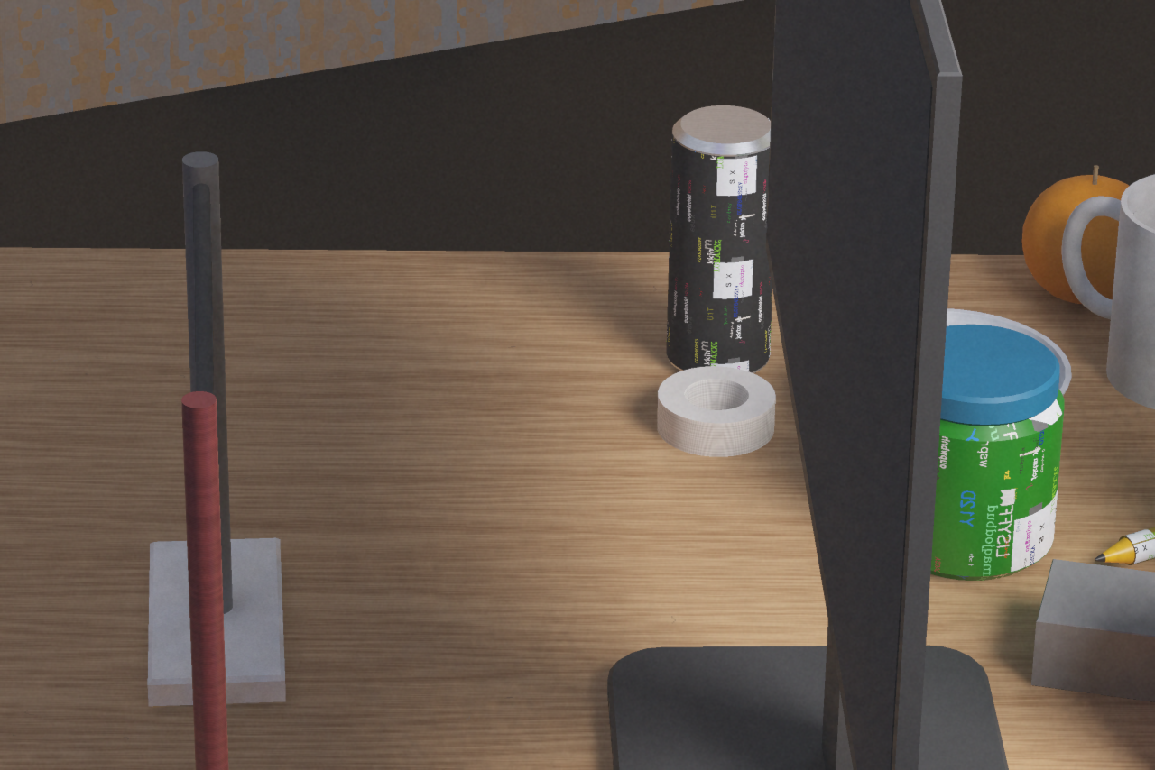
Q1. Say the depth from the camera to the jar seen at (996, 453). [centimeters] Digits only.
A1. 188

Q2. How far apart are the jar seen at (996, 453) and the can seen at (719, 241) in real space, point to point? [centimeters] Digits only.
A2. 23

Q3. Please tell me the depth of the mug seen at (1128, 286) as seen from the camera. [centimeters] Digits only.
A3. 205

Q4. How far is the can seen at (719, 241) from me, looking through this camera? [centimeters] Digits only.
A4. 204

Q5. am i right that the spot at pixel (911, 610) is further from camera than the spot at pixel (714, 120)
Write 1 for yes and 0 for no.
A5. 0

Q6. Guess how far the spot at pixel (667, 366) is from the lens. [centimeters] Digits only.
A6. 210

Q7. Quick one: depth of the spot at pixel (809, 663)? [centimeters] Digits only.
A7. 184

